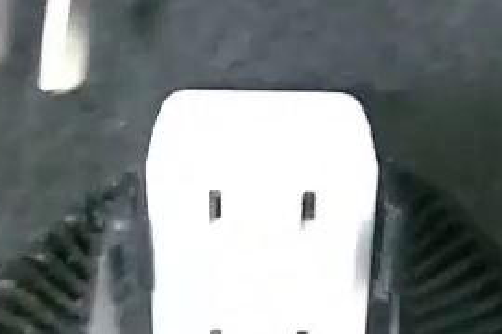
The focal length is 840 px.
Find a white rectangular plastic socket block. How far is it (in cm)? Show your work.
Pixel: (261, 179)
Edges: (154, 269), (370, 269)
Apparent size = 370 − 154 = 216 px
Physical size ≈ 3.1 cm
Distance from the camera = focal length × physical size ÷ apparent size = 840 × 3.1 ÷ 216 = 12.1 cm
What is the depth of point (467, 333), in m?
0.095
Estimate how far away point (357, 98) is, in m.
0.118
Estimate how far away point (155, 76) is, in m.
0.118
